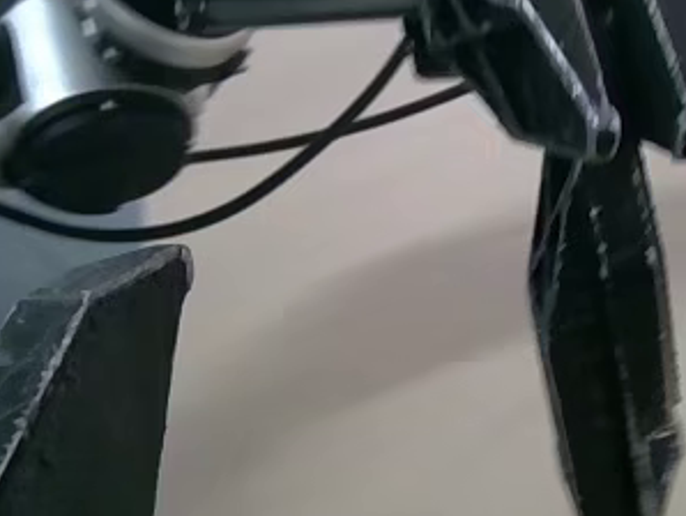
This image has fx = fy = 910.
Compared with point (576, 418), is point (155, 90) closer to the camera? Write 1 for yes and 0 for no. 0
Given 100mm, is point (233, 63) nearer the camera than that? Write 1 for yes and 0 for no. 0
How far away does point (72, 448) sit from the point where this was shot? About 74mm
How far are point (576, 418) and point (233, 63) from each other? About 227mm
